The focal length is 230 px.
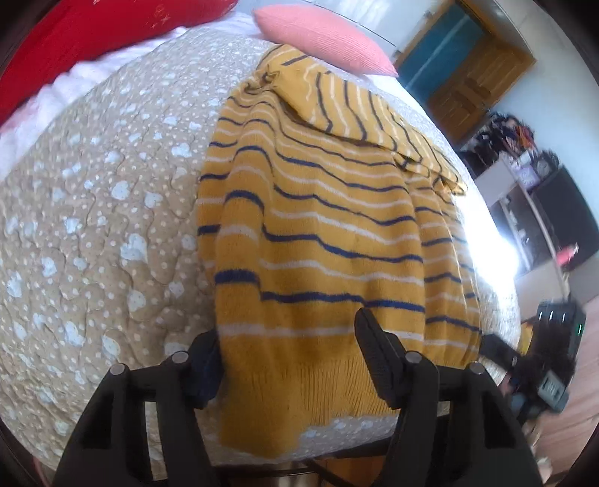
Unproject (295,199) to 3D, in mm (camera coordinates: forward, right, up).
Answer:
(162, -1, 36)

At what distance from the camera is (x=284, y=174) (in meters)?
0.17

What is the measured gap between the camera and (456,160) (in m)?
0.52

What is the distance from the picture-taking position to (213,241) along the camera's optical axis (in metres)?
0.12

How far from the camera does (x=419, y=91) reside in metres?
2.33

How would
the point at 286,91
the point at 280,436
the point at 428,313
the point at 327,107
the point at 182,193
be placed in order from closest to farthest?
the point at 280,436, the point at 182,193, the point at 428,313, the point at 286,91, the point at 327,107

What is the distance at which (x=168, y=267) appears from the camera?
0.360 feet

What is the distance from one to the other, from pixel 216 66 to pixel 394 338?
39.6cm

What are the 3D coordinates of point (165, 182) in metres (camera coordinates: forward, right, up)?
(0.134, -0.090, 0.047)

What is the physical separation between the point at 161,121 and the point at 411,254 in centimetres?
24.5

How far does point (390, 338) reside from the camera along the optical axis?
86 millimetres

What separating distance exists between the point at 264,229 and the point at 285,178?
0.177ft

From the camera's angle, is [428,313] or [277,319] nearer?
[277,319]

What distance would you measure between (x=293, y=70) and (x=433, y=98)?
11.187ft

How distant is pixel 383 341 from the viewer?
0.09 metres

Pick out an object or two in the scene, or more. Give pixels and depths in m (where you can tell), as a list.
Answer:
- small yellow sweater (321, 232): 0.154 m
- beige quilt (93, 224)
- pink pillow (321, 38)
- wooden door (468, 74)

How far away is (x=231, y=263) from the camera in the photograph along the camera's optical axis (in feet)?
0.31

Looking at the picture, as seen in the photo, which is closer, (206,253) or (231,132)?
(206,253)
